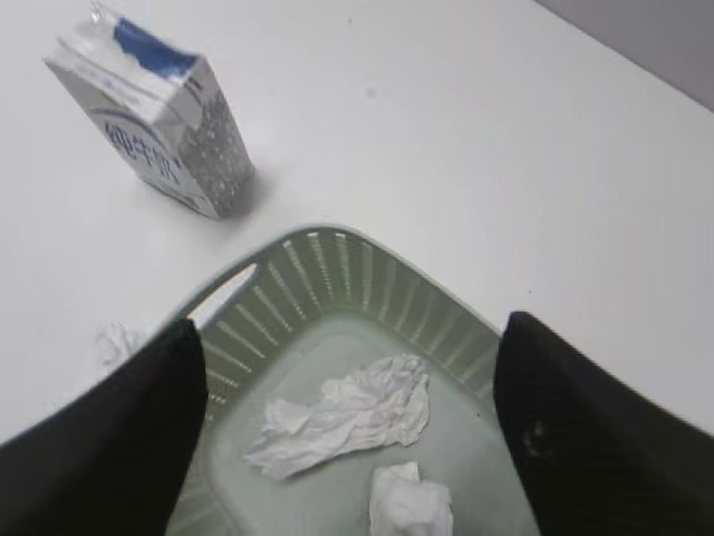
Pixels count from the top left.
Is the gap between the fingertips and the basket @ x=336, y=269 smaller than 9 centimetres?
No.
